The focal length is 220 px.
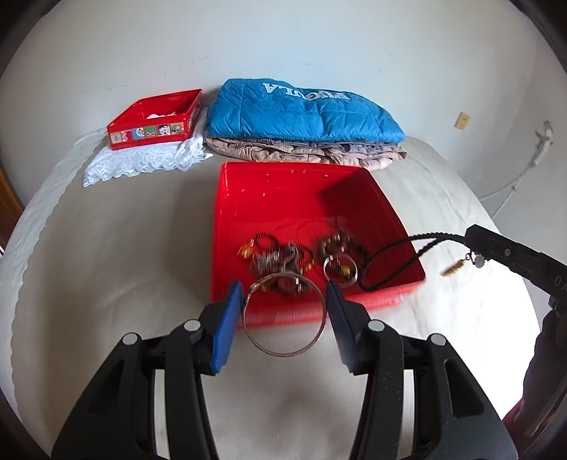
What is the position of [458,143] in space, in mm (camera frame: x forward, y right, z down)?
(787, 900, -465)

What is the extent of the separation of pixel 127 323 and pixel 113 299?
0.145 ft

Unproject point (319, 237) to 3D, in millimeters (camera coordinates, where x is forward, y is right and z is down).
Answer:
(330, 52, 7)

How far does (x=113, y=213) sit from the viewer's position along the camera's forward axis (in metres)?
0.30

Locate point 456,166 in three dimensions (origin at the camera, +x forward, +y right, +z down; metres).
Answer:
(0.908, 0.976, -0.377)

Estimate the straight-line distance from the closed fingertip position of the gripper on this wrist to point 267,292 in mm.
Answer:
138

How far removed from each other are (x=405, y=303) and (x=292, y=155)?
353 millimetres

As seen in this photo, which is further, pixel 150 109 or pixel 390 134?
pixel 150 109

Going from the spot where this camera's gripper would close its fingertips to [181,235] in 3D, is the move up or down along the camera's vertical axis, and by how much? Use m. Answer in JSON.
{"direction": "up", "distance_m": 0.032}

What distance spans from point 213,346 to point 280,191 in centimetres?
32.8

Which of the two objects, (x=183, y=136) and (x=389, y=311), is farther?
(x=183, y=136)

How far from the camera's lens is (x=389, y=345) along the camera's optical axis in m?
0.06

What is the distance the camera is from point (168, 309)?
22.5 centimetres

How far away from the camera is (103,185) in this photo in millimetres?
343

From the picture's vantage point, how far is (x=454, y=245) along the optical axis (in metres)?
0.36

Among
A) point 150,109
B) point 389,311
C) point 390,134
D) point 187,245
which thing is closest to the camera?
point 389,311

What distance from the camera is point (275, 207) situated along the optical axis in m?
0.36

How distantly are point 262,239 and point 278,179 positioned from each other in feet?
0.36

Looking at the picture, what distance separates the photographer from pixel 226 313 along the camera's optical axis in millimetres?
88

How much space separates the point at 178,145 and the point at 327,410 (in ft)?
1.74

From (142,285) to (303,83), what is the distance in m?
0.69

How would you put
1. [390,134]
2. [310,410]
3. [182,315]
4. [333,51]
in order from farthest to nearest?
[333,51] > [390,134] > [182,315] > [310,410]

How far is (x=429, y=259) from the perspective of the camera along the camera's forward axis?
33.0cm

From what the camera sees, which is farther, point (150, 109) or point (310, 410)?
point (150, 109)

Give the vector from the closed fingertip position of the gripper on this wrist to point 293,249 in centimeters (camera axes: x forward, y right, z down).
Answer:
(16.1, 1.3, -1.3)

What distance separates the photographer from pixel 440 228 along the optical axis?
1.275 feet

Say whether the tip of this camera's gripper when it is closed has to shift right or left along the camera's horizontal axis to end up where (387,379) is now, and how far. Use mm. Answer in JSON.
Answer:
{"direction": "right", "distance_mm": 31}
